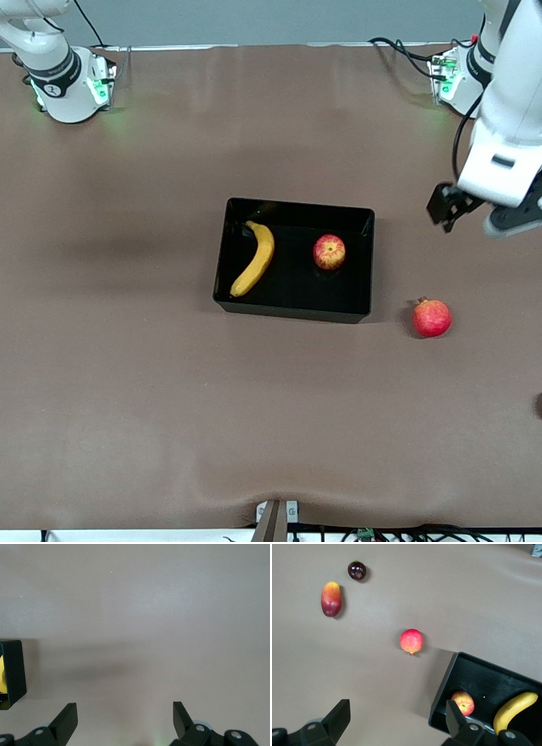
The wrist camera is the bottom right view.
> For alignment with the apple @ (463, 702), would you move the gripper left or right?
It's right for the apple @ (463, 702).
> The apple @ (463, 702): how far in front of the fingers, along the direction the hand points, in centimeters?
Roughly 32.3 cm.
